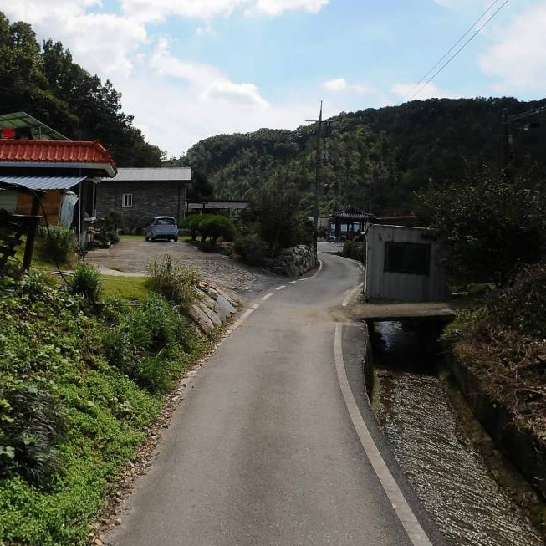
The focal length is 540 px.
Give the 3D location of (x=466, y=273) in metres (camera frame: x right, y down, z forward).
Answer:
(5.85, -0.02, 16.91)

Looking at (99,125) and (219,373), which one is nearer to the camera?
(219,373)

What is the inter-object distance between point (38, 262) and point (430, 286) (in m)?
13.7

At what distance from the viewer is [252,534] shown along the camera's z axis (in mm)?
4934

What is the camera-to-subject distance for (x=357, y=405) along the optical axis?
8.88m

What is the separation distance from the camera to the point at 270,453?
6.73 m

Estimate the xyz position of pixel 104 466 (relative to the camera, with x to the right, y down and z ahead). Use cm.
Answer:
(-178, 202, 562)

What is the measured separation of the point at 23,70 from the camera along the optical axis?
149 ft

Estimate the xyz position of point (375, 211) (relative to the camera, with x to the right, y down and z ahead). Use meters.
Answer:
(13.53, -8.42, 72.62)

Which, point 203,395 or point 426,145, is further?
point 426,145

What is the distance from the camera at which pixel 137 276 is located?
51.9ft

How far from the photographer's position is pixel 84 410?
21.2 ft

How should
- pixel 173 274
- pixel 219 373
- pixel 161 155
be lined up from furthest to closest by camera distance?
pixel 161 155 > pixel 173 274 > pixel 219 373

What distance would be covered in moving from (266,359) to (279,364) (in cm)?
41

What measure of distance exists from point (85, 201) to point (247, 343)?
11578mm

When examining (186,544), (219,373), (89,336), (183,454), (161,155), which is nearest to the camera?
(186,544)

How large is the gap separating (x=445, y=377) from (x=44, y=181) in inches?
532

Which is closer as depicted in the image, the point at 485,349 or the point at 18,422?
the point at 18,422

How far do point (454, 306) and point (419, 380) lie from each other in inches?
234

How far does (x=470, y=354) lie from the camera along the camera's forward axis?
11.4m

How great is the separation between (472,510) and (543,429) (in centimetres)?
150

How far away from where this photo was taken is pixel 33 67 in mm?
46957

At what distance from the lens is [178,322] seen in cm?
1145
